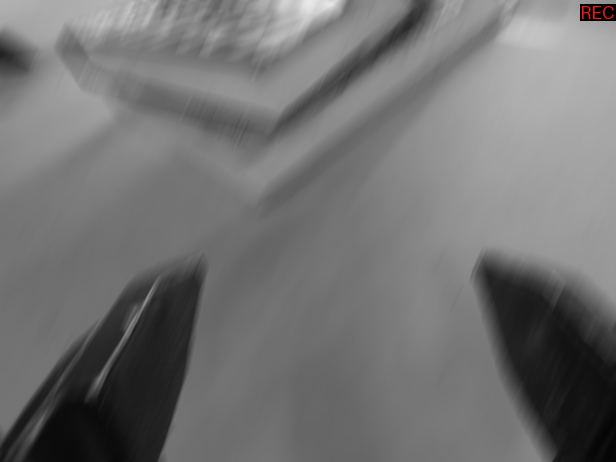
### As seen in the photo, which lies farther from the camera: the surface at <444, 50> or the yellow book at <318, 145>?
the surface at <444, 50>

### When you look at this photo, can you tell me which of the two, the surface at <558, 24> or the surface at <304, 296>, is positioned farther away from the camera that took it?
the surface at <558, 24>

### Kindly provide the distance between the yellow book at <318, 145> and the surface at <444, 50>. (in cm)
9.8 cm

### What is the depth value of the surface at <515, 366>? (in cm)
8.2 cm

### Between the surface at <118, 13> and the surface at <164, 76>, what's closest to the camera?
the surface at <164, 76>

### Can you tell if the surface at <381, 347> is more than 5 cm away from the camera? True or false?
true

